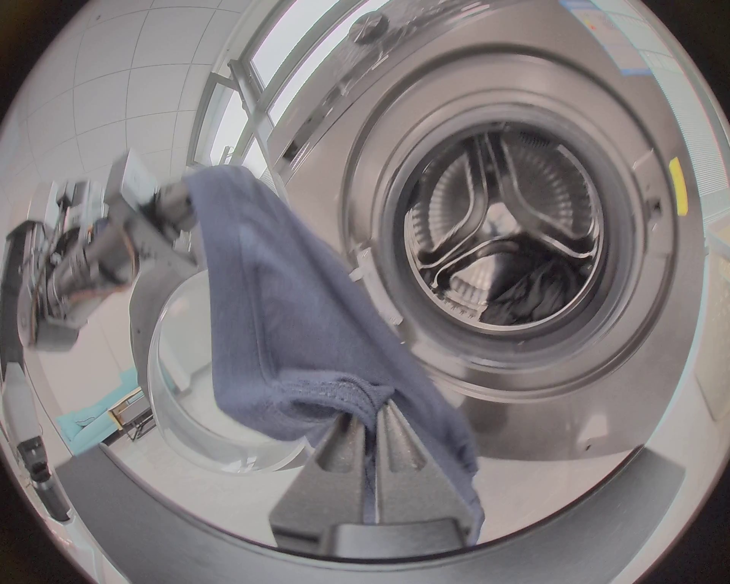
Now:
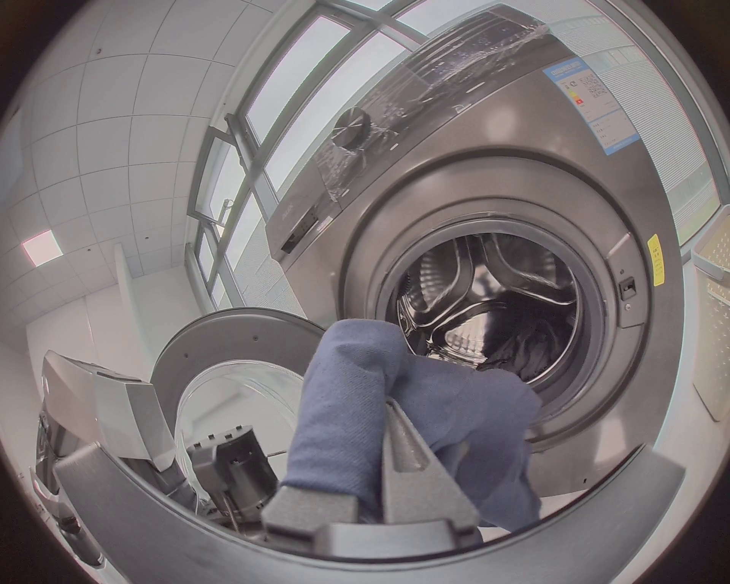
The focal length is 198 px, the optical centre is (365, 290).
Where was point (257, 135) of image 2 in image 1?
[261, 78]
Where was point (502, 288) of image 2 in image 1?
[516, 228]
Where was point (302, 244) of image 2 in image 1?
[305, 147]
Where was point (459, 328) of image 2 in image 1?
[466, 270]
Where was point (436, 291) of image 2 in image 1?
[445, 229]
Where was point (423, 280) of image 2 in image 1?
[432, 214]
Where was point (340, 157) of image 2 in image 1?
[355, 52]
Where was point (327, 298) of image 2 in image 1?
[327, 206]
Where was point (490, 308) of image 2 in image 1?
[502, 249]
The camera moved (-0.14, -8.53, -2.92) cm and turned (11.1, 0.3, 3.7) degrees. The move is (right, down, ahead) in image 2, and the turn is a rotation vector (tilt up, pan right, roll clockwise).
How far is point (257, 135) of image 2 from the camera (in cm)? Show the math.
In image 1: (261, 78)
Lens distortion: too large to triangulate
Depth ≈ 135.9 cm
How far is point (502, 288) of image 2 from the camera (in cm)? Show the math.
In image 1: (516, 228)
Lens distortion: too large to triangulate
Depth ≈ 42.8 cm
